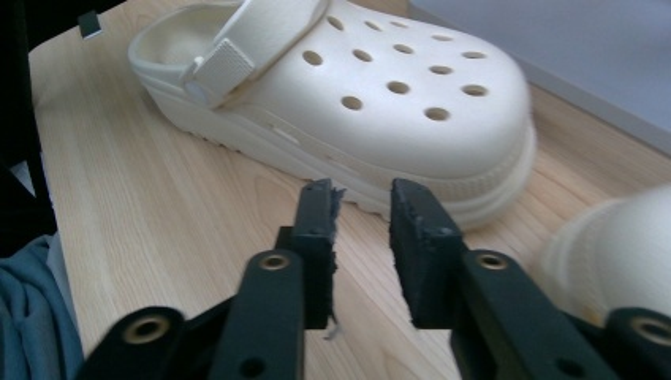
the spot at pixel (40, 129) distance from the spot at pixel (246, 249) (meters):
0.24
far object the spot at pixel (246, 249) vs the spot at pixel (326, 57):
spot at pixel (246, 249)
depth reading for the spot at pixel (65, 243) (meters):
0.22
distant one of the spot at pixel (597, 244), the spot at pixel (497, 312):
spot at pixel (597, 244)
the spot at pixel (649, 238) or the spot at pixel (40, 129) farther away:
spot at pixel (40, 129)
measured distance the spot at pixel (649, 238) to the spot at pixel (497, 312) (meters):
0.08
